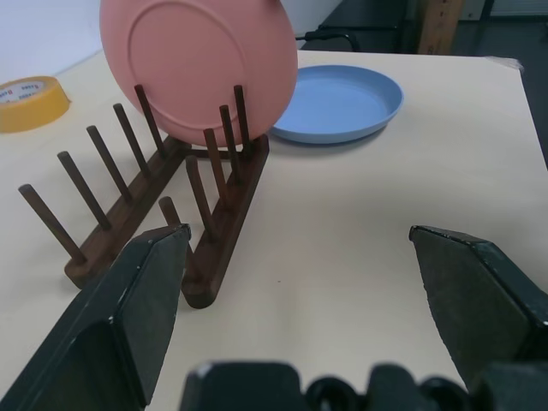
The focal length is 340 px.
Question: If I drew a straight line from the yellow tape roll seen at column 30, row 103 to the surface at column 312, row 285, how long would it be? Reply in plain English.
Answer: About 0.468 metres apart.

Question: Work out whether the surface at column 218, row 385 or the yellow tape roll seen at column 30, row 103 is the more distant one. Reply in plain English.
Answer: The yellow tape roll seen at column 30, row 103 is further.

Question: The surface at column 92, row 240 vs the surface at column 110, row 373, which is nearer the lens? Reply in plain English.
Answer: The surface at column 110, row 373 is closer.

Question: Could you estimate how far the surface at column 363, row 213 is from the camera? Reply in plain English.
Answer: The surface at column 363, row 213 sits about 0.293 metres away.

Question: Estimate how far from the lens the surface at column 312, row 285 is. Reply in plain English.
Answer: It's roughly 0.245 metres from the lens.

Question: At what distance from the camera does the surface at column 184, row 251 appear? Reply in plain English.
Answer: The depth is 0.099 metres.

